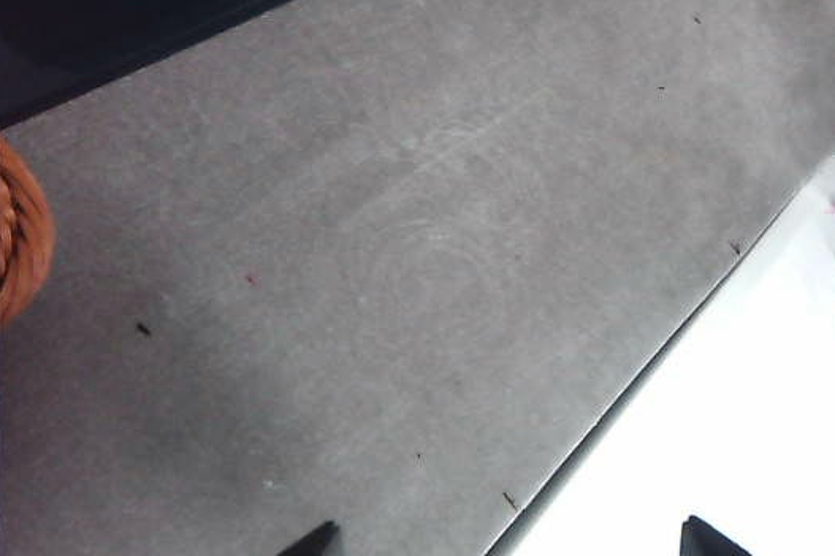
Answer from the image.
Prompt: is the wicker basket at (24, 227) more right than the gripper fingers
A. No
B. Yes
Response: A

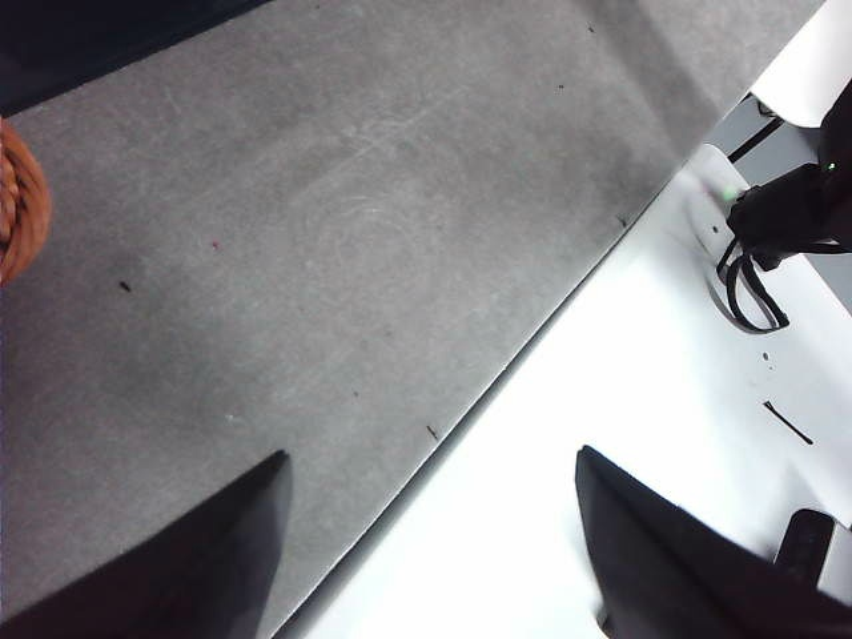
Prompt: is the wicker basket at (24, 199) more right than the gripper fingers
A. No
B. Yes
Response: A

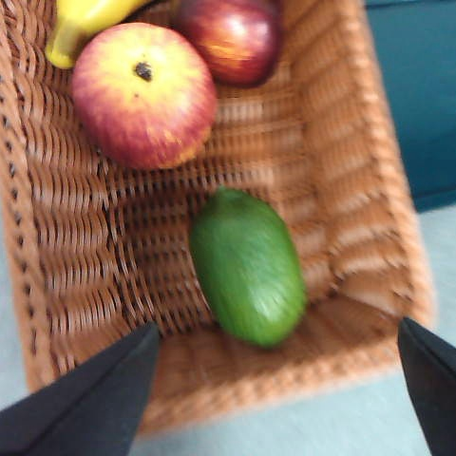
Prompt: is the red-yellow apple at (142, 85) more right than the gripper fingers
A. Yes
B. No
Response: B

